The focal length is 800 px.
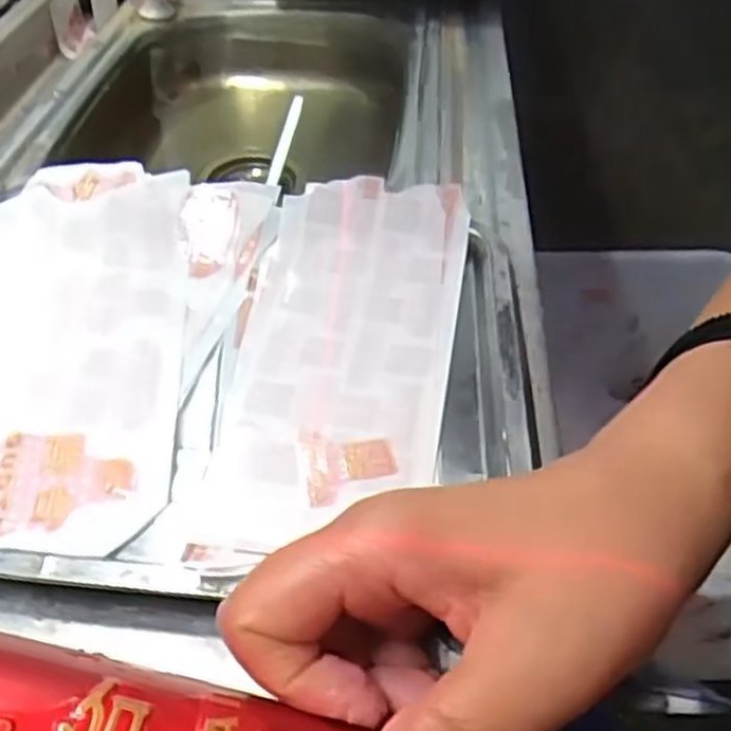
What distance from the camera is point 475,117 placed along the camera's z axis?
2.282 feet

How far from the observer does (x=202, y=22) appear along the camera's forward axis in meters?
0.887

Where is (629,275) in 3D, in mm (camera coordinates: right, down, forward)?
(405, -142, 1310)

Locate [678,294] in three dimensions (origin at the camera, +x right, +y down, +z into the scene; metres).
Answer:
(0.478, -0.112, 1.317)

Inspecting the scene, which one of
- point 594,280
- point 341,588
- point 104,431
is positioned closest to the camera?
point 341,588

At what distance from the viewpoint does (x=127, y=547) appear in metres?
0.352

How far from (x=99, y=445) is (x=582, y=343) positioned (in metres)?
1.028

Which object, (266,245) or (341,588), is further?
(266,245)

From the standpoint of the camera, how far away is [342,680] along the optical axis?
20.4cm

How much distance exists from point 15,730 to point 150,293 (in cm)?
35.1

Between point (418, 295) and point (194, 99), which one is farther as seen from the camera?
point (194, 99)

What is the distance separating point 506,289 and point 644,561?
0.951 ft

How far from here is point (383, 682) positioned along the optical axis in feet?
0.720

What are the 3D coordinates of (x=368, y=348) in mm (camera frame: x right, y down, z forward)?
(1, -10, 455)

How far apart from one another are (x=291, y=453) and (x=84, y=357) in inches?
5.50

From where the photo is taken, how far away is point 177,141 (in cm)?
85.3

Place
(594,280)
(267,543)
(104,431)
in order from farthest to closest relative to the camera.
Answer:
(594,280) > (104,431) > (267,543)

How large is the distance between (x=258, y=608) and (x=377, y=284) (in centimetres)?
31.9

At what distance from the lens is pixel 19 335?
0.454 m

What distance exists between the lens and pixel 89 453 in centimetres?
39.5

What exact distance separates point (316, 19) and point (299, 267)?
0.509 meters

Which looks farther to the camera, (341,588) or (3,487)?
(3,487)

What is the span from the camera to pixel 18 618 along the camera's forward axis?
1.101ft
